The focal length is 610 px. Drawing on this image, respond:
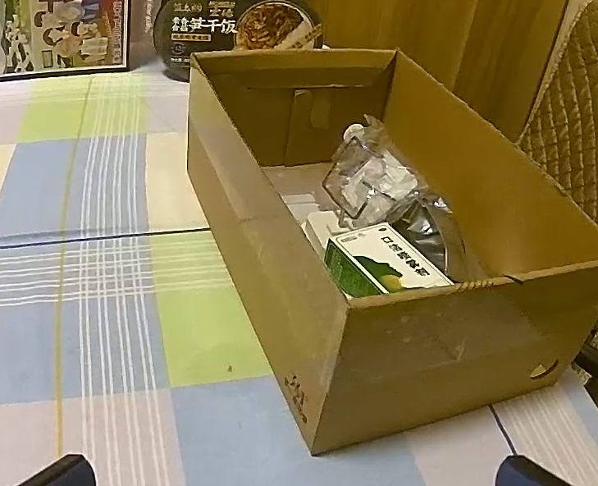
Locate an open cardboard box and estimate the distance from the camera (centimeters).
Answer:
[439, 355], 34.5 centimeters

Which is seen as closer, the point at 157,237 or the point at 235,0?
the point at 157,237

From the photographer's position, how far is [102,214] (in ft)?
1.753

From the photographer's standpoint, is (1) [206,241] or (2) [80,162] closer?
(1) [206,241]

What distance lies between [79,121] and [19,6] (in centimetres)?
18.6

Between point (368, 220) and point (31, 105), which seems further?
point (31, 105)

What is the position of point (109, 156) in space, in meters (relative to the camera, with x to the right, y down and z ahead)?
(-0.194, -0.092, 0.609)

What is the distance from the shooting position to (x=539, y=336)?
377mm

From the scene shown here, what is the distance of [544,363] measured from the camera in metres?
0.405

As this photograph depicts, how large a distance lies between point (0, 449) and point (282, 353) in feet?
0.633

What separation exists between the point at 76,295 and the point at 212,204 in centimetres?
13.5

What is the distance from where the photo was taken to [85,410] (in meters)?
0.371

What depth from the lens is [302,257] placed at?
33.6cm

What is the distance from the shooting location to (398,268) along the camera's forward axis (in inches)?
17.17

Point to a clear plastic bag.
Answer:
(370,175)

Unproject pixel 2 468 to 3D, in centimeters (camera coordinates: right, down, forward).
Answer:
(-18.2, 13.3, 32.5)

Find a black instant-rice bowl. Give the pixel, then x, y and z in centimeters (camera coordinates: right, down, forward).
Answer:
[239,29], at (-7.3, -27.1, 74.1)

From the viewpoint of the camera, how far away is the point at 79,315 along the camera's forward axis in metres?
0.437

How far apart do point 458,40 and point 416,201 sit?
0.634 metres

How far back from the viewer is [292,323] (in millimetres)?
364
